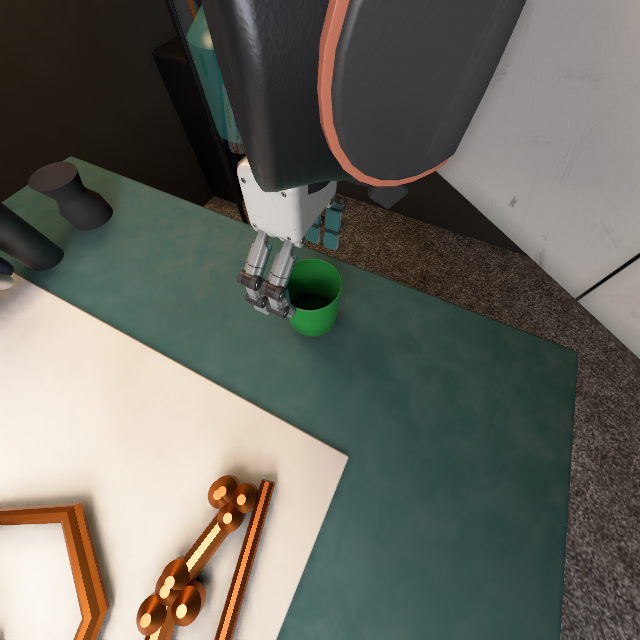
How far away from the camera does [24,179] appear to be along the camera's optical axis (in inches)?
35.42

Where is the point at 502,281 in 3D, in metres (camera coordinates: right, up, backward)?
(0.986, 0.208, -1.401)

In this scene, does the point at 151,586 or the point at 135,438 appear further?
the point at 135,438

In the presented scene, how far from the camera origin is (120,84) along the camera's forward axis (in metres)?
1.033

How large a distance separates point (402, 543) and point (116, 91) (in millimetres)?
1650

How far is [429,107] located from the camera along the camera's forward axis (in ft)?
0.207

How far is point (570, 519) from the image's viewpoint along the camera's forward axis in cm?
94.3

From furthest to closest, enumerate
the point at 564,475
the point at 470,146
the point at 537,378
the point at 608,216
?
the point at 537,378, the point at 564,475, the point at 470,146, the point at 608,216

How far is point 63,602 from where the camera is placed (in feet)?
0.921

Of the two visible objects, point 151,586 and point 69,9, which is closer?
point 151,586

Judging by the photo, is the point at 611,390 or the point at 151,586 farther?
the point at 611,390

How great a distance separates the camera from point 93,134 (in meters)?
1.020

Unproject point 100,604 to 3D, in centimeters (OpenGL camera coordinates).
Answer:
(-22.8, -29.6, -27.0)

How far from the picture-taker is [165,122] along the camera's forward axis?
124.7 cm

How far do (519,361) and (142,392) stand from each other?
1.872ft

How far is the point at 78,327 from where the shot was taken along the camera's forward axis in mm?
425

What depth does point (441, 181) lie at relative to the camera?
4.443 ft

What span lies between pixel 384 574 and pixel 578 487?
3.925 ft

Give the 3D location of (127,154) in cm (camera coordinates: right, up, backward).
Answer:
(-85.8, 73.7, -115.5)

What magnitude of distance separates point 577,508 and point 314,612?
123.3 centimetres

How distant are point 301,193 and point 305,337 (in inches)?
10.20

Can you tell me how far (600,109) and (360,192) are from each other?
5.799 ft

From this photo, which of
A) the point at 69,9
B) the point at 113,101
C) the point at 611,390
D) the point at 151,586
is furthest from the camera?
the point at 611,390
